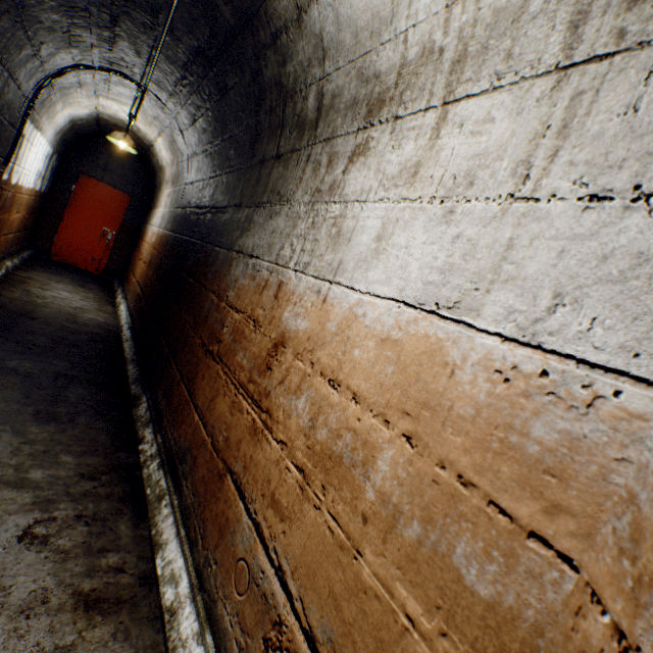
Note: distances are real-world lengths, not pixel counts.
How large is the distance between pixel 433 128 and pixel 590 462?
1058 mm

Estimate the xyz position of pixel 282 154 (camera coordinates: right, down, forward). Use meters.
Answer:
(-0.28, -1.09, 2.07)

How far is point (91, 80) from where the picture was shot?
4.00 m

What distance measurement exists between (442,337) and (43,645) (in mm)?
1745

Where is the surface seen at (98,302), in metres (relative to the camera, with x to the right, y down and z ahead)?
(-3.98, -0.42, 5.69)

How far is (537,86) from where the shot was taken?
33.4 inches

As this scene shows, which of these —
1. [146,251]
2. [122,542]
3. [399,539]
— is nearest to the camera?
[399,539]

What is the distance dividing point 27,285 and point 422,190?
6.28 metres

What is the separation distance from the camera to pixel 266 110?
2.28 m

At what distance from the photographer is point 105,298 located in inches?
242

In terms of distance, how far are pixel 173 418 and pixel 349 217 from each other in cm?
182

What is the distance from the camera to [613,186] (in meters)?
0.67

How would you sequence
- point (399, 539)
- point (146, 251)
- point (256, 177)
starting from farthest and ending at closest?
point (146, 251), point (256, 177), point (399, 539)

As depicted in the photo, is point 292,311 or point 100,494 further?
point 100,494

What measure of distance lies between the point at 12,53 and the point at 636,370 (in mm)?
4362

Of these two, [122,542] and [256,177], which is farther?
[256,177]

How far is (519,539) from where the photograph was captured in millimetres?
621

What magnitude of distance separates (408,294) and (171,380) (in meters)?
2.18

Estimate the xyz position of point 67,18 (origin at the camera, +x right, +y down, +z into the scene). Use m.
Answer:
(-2.14, -2.55, 2.70)

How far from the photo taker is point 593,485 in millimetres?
565

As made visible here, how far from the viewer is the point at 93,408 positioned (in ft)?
8.68

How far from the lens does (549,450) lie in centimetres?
62
